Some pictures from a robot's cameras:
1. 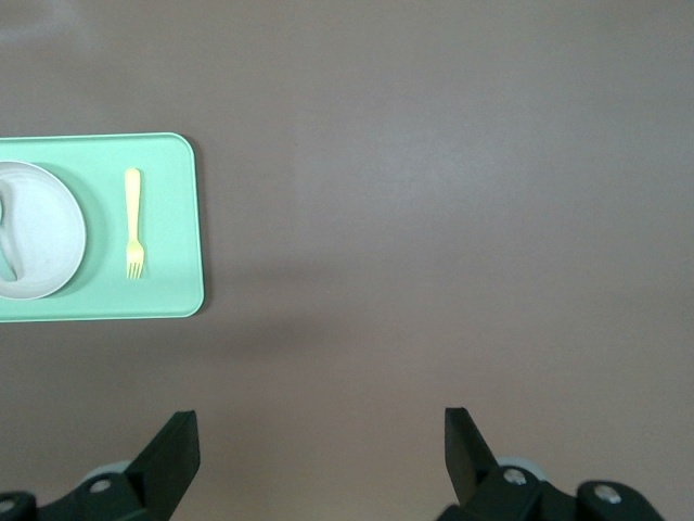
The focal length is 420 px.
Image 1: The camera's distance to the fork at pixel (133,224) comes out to 23.9in.
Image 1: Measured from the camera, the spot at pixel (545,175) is 23.5in away.
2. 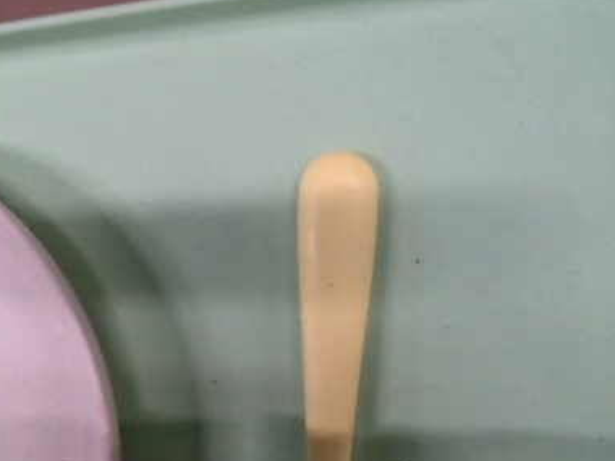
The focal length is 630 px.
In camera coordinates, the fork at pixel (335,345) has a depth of 7.0in.
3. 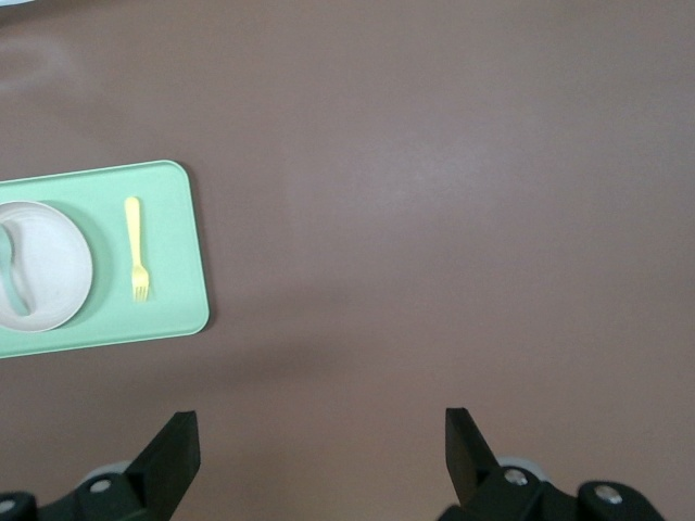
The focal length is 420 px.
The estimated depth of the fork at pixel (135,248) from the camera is 25.0in.
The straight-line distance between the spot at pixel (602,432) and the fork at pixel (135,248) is 30.8in.
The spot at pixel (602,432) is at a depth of 25.9in.
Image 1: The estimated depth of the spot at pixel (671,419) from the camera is 25.3in.
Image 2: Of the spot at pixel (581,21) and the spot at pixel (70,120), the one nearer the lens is the spot at pixel (581,21).
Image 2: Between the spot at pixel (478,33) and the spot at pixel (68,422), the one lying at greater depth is the spot at pixel (68,422).
